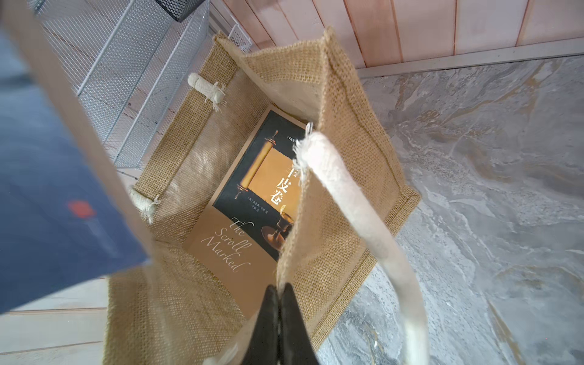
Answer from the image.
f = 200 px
Determine whether the brown-and-black book at (253, 196) is located at a distance greater than 12 cm from the camera.
=> yes
Depth to the spot at (269, 81), please. [cm]
=> 17.6 cm
What's the distance between the spot at (347, 96) and the brown-and-black book at (253, 196)? [cm]
=> 16.7 cm
How long would a straight line from the spot at (269, 81) to the spot at (352, 331) be? [cm]
=> 28.2 cm
The spot at (352, 331): less than 50 cm from camera?
=> yes
